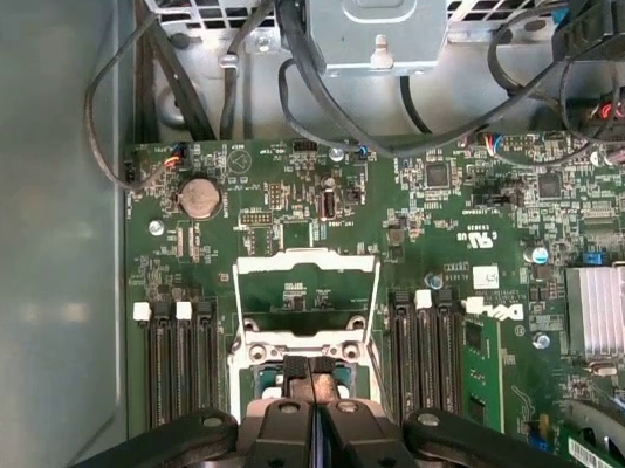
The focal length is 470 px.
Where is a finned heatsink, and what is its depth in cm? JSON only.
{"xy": [611, 308], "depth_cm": 22.5}
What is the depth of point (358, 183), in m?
0.24
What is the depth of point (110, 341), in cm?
22.3
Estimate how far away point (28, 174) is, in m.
0.16
